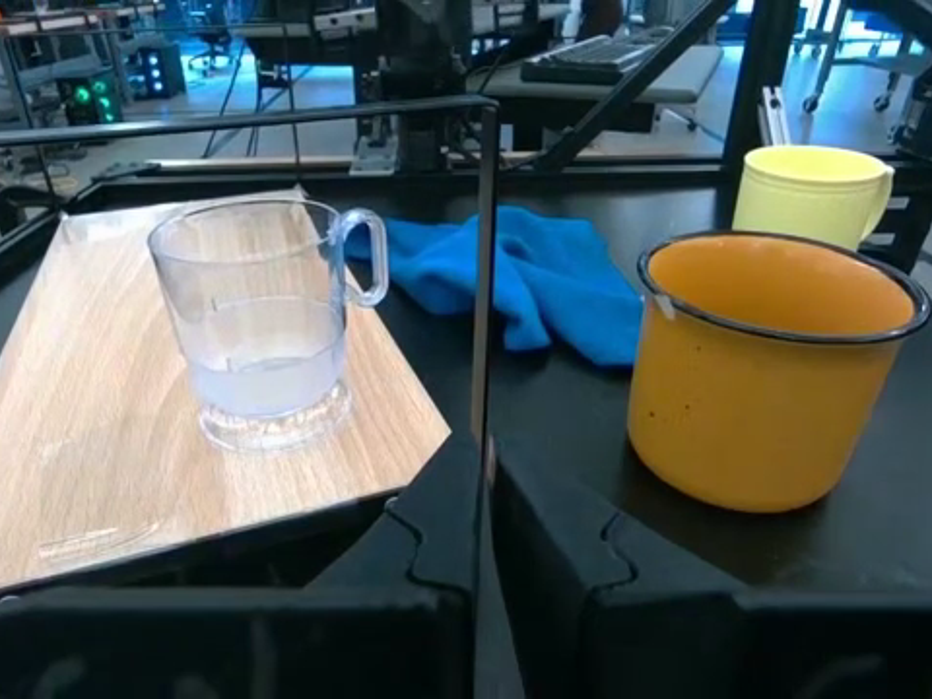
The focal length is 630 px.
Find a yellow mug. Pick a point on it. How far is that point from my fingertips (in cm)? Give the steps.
Where the fingertips would meet: pixel (484, 465), depth ≈ 11.0 cm
Yellow mug: pixel (810, 191), depth ≈ 41.4 cm
Ahead = object depth - fingertip depth = 41.4 - 11.0 = 30.4 cm
Right of the fingertips ≈ 24.5 cm
Down from the fingertips ≈ -12.8 cm
Distance = √(ahead² + right² + down²) = √(30.4² + 24.5² + (-12.8)²) = 41.1 cm
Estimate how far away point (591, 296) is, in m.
0.44
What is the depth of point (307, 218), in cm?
27.5
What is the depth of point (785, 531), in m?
0.28
